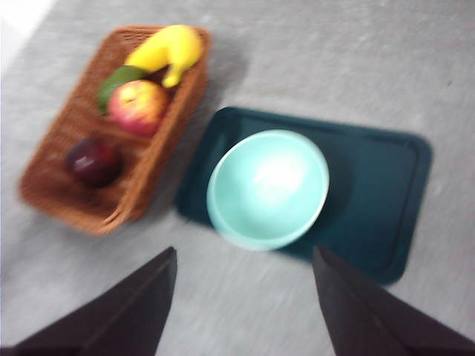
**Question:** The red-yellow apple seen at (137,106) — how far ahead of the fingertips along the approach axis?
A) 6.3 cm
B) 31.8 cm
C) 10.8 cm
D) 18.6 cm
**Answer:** B

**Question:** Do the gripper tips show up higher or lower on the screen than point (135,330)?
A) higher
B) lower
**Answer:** A

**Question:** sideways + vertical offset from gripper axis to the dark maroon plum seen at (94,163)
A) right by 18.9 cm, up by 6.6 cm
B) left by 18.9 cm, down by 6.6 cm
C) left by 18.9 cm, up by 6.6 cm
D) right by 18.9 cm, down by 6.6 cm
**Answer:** B

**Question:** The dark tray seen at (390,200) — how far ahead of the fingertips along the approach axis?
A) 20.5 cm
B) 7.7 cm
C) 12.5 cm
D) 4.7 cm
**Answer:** A

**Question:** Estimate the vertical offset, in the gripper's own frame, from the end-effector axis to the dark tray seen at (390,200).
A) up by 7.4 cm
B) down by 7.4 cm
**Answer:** B

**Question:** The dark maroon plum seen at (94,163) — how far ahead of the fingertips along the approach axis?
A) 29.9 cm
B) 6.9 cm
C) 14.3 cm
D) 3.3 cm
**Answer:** A

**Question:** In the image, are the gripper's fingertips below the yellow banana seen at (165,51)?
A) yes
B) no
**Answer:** A

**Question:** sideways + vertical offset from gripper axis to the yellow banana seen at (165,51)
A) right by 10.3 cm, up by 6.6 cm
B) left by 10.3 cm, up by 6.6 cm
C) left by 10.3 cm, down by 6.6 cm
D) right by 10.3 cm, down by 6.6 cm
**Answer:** B

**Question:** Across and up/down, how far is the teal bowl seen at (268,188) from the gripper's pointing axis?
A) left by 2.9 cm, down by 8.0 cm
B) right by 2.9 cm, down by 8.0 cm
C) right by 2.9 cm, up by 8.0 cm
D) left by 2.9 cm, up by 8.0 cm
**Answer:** B

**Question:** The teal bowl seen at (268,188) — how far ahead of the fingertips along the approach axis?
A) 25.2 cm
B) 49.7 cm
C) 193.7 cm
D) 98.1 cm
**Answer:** A

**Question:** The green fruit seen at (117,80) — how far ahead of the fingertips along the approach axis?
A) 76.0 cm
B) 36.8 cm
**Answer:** B

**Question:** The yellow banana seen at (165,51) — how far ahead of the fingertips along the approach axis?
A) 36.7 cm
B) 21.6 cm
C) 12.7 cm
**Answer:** A

